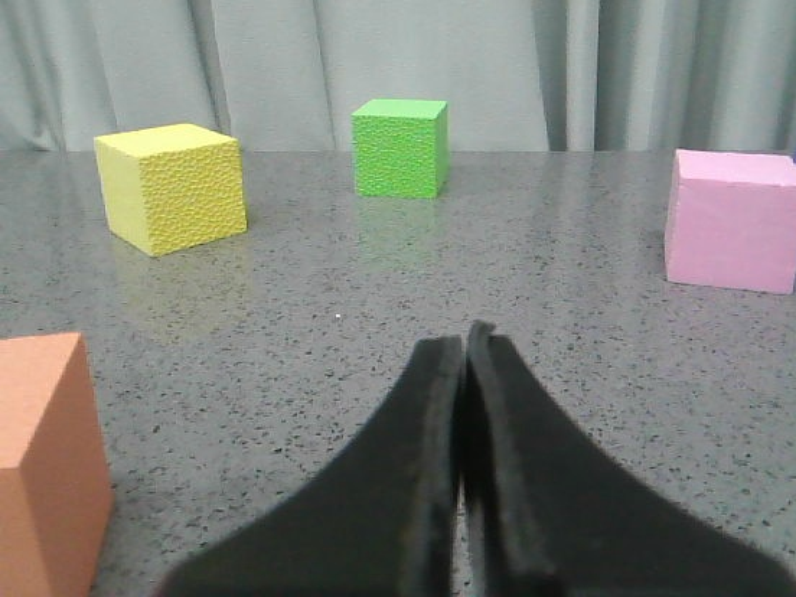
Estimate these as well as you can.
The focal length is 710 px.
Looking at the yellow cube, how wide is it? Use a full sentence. The width of the yellow cube is 0.085 m.
